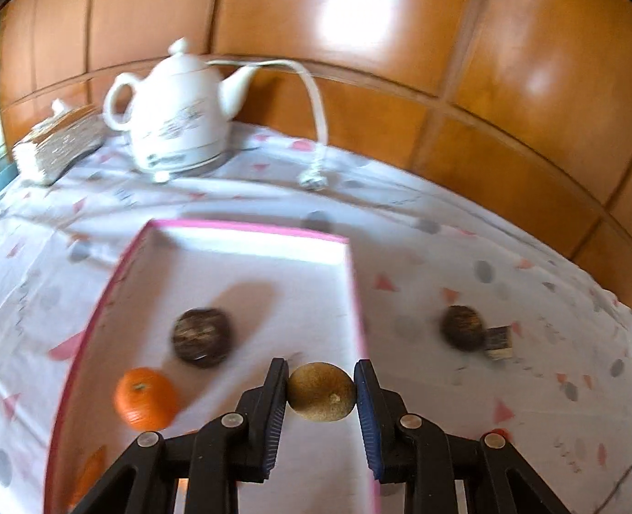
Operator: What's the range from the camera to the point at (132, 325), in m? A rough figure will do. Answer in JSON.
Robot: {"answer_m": 0.18}
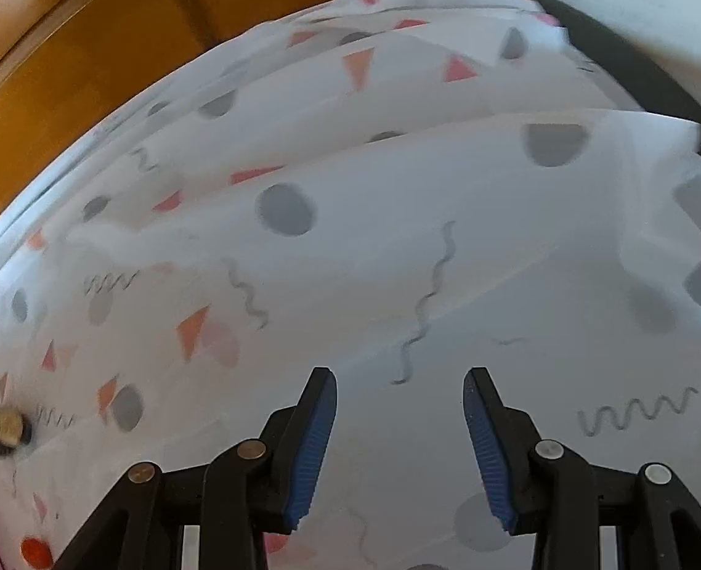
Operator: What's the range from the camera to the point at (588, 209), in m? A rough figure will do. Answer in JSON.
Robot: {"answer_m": 0.16}
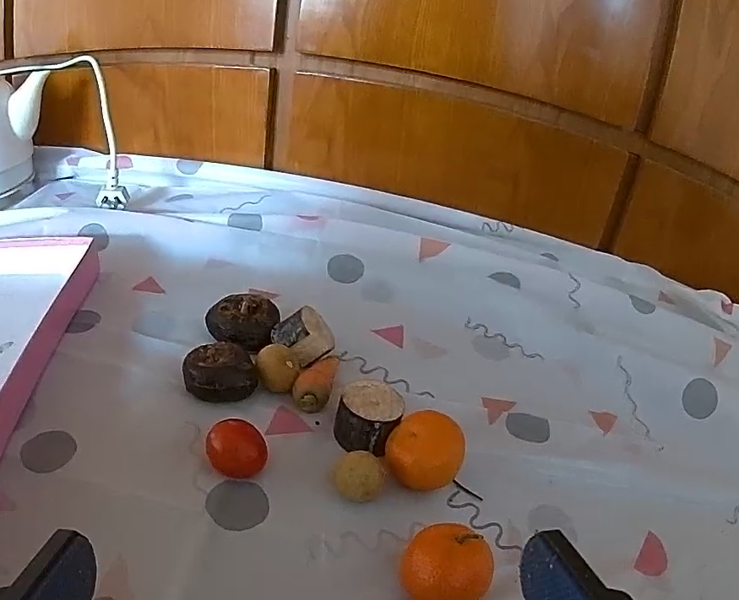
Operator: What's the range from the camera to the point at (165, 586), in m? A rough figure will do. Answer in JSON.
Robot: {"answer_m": 0.18}
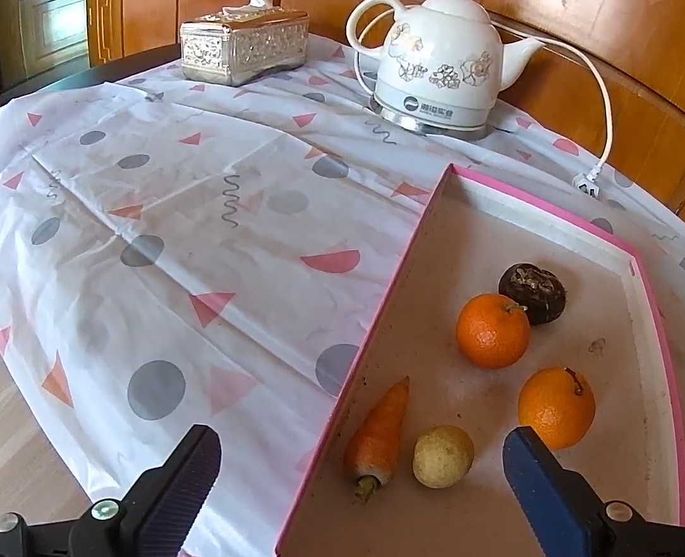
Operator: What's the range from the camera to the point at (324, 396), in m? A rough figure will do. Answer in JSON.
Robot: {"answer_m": 0.18}
